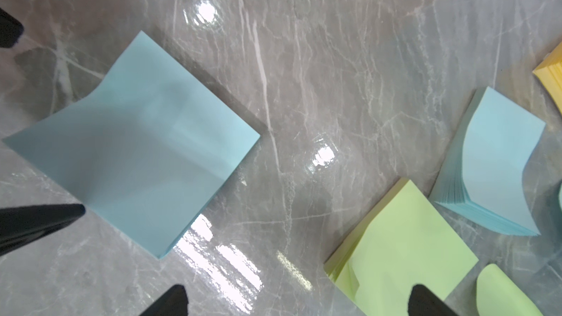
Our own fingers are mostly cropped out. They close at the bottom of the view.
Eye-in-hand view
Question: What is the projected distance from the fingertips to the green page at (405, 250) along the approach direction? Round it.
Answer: approximately 2 inches

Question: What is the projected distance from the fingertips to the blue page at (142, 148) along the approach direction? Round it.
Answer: approximately 2 inches

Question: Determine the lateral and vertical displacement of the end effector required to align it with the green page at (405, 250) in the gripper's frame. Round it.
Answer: right by 3 inches, down by 1 inch

